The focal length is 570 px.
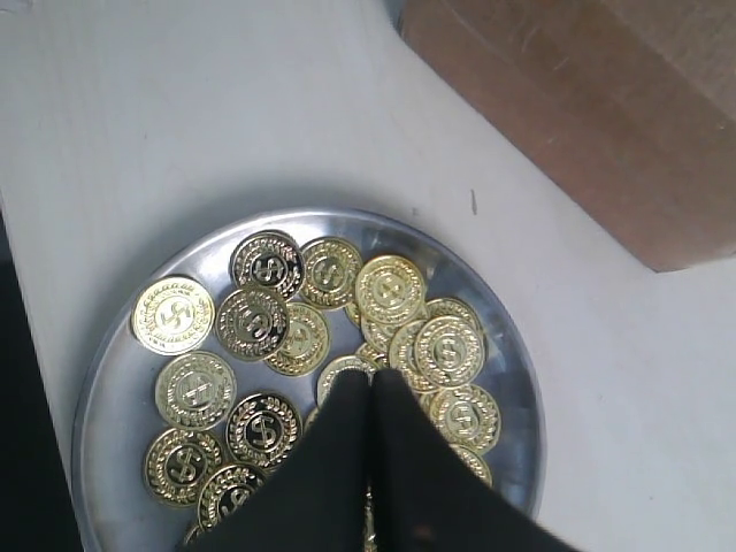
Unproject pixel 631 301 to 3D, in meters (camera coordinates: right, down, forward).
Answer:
(0.138, 0.025, 0.297)

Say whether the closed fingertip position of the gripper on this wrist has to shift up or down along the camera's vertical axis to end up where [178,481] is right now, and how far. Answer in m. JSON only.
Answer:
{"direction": "down", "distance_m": 0.062}

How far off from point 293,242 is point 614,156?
150 millimetres

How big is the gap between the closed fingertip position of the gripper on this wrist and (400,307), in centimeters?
14.8

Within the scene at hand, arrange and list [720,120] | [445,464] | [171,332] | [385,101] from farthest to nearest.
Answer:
[385,101]
[171,332]
[720,120]
[445,464]

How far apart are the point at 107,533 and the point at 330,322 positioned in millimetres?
123

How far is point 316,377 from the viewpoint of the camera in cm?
26.1

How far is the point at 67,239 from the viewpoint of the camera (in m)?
0.255

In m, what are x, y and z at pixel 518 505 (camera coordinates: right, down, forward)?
(0.068, 0.112, 0.254)

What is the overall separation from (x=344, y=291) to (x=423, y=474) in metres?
0.190

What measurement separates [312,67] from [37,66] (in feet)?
0.423

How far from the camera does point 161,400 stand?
0.245 m

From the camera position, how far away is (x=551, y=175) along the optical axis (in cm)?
29.8

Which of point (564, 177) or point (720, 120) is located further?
point (564, 177)

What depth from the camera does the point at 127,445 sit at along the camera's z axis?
0.784 ft

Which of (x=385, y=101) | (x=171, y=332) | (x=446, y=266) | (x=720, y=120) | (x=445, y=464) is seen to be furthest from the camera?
(x=385, y=101)

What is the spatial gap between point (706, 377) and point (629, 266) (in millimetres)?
69

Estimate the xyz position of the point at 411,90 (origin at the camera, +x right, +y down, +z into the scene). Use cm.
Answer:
(2.4, -8.6, 30.0)

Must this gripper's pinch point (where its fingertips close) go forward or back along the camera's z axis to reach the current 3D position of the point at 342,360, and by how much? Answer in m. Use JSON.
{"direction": "forward", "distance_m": 0.142}

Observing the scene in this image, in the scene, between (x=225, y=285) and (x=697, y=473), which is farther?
(x=697, y=473)

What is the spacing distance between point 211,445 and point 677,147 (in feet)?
0.750

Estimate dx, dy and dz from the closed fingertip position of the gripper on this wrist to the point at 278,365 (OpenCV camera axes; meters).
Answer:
(-0.041, 0.017, 0.139)

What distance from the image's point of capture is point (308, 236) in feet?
0.877

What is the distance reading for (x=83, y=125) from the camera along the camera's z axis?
26.6cm

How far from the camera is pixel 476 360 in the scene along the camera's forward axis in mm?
268

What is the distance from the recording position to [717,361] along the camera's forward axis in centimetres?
29.9

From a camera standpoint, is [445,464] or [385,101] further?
[385,101]
